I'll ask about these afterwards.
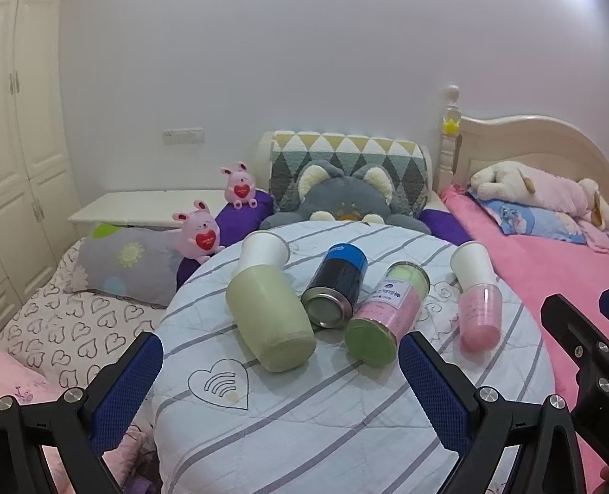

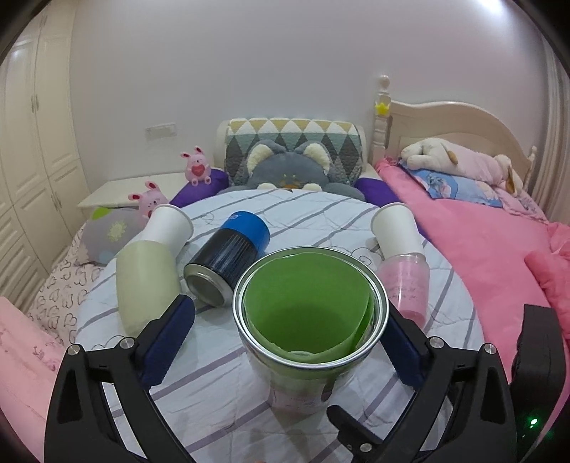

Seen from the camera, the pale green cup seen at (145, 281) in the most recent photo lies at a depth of 17.7 centimetres.
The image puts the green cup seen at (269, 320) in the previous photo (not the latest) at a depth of 27.1 centimetres.
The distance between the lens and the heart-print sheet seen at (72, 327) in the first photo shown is 77.1 centimetres.
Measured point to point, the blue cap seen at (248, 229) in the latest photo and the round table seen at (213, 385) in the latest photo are 17.5 centimetres apart.
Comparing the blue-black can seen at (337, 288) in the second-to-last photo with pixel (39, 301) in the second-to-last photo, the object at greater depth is pixel (39, 301) in the second-to-last photo.
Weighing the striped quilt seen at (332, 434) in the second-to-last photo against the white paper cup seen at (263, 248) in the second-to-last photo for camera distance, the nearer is the striped quilt.
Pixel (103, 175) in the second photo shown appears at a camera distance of 130.2 centimetres.
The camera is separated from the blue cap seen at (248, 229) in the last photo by 25.8 centimetres.
